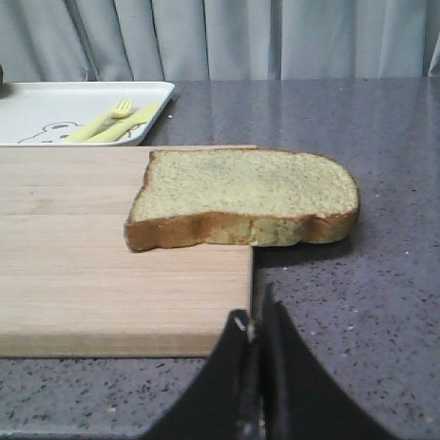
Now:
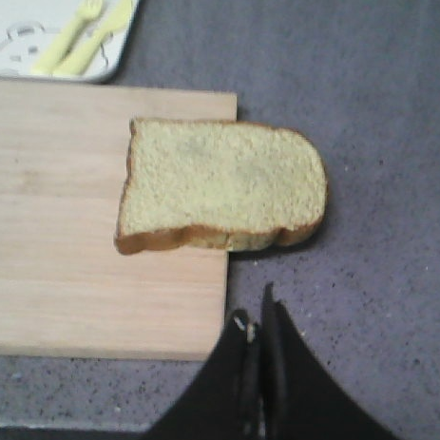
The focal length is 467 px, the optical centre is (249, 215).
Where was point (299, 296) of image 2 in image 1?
[341, 295]
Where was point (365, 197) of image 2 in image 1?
[402, 215]
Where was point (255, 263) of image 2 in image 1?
[284, 269]
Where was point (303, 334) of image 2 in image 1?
[351, 328]
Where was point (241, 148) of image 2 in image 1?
[262, 164]
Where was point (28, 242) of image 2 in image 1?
[30, 248]
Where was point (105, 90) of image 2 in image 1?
[129, 148]
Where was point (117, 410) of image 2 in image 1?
[111, 411]
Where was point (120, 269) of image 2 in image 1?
[128, 265]
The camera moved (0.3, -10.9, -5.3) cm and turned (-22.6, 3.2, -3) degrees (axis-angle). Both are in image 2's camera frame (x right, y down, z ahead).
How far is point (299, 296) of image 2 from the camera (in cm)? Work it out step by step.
Same point in image 1: (341, 295)
Lens distortion: small
Corrected for the turn = (341, 295) rotated by (22.6, -3.2, 3) degrees = (315, 112)
Shift in y = 112 − 296 = -184 px
Pixels from centre = 112 − 215 = -103 px
Depth = (focal length × move down − pixels from centre × move ahead) / shift = (467 × (-10.9) − (-103) × (-5.3)) / (-184) = (-5090.3 − 545.9) / (-184) = -5636.2 / (-184) = 30.6 cm
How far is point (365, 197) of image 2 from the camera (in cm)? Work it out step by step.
Same point in image 1: (402, 215)
Lens distortion: small
Corrected for the turn = (402, 215) rotated by (22.6, -3.2, 3) degrees = (389, 31)
Shift in y = 31 − 197 = -166 px
Pixels from centre = 31 − 215 = -184 px
Depth = (focal length × move down − pixels from centre × move ahead) / shift = (467 × (-10.9) − (-184) × (-5.3)) / (-166) = (-5090.3 − 975.2) / (-166) = -6065.5 / (-166) = 36.5 cm
